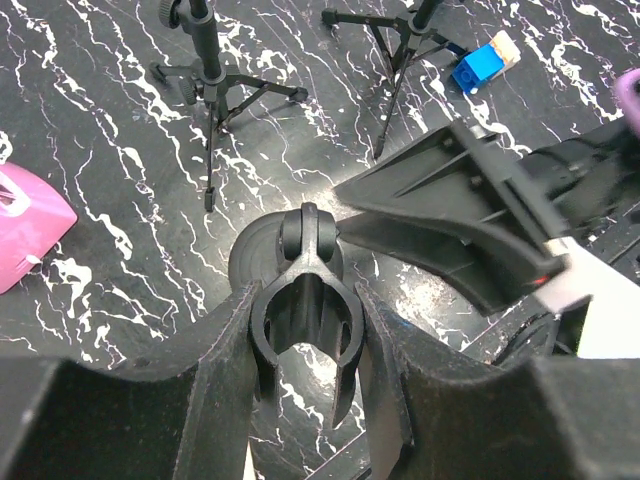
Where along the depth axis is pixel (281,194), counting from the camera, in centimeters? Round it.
41 cm.
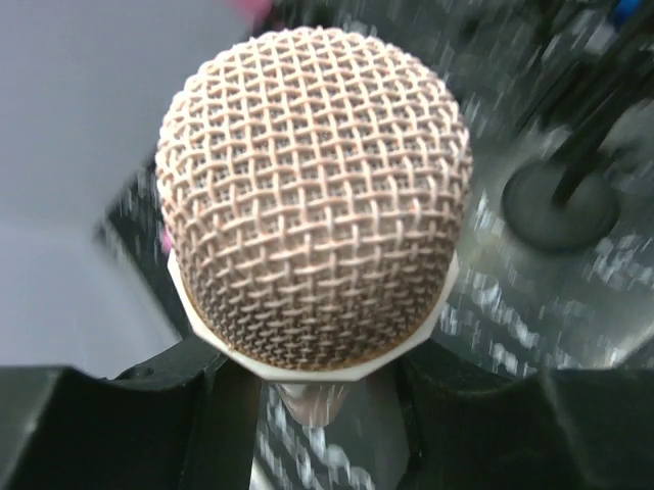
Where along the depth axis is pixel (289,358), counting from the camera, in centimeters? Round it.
8 cm.
